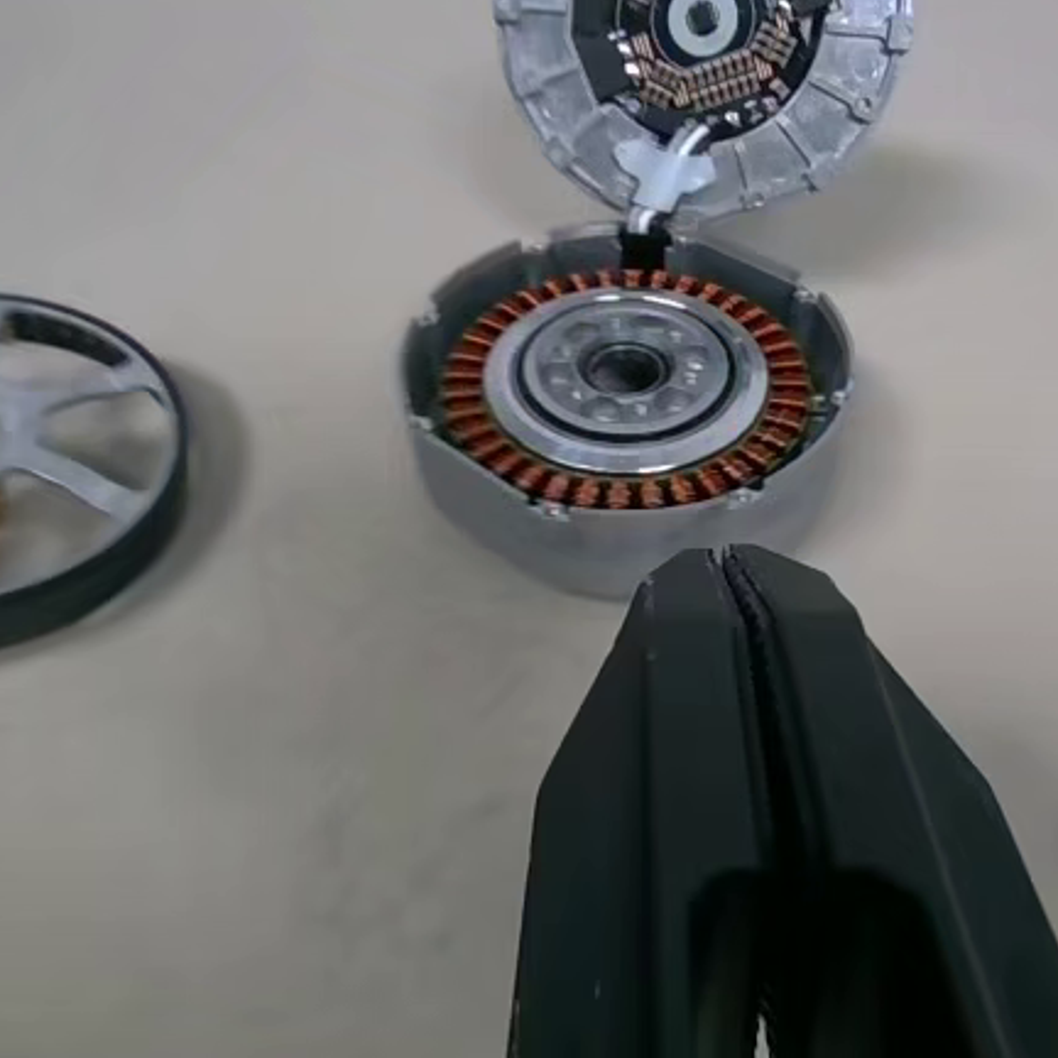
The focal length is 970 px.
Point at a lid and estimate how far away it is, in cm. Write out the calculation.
Pixel: (704, 40)
Endpoints: (505, 57), (900, 57)
Apparent span = 900 - 505 = 395 px
Actual span: about 8.8 cm
Depth = focal length * actual span / apparent span = 970 * 8.8 / 395 = 21.6 cm
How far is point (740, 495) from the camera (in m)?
0.175
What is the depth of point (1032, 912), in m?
0.060
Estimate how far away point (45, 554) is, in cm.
19.6
